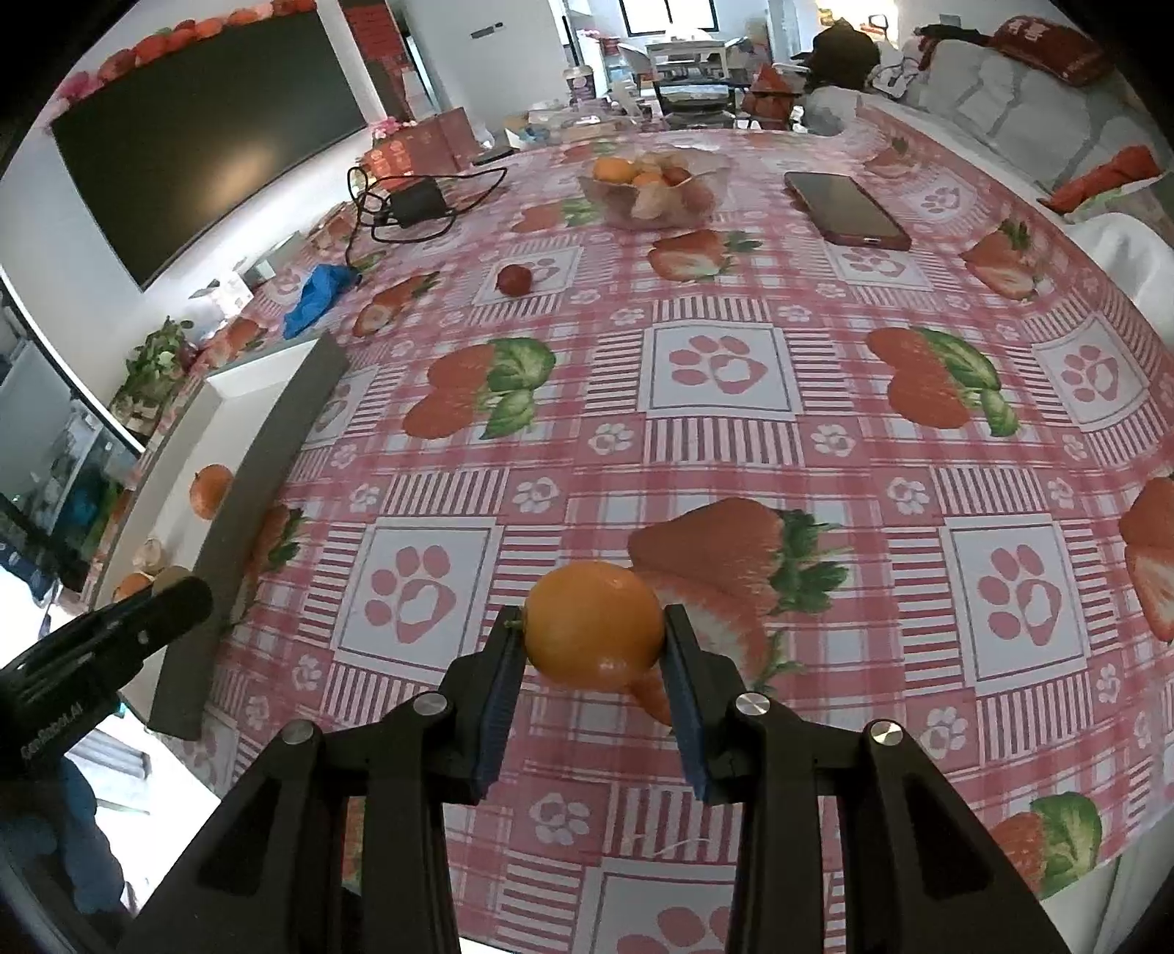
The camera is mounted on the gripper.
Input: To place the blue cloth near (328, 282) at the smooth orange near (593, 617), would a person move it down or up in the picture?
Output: Down
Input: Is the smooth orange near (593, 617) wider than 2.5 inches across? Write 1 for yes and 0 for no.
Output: 0
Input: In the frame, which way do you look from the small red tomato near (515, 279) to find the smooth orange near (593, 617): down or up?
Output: Down
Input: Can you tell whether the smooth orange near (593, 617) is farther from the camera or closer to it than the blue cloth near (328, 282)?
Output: Closer
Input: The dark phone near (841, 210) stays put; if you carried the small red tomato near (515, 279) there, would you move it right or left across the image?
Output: Right
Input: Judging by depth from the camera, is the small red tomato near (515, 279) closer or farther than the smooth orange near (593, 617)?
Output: Farther
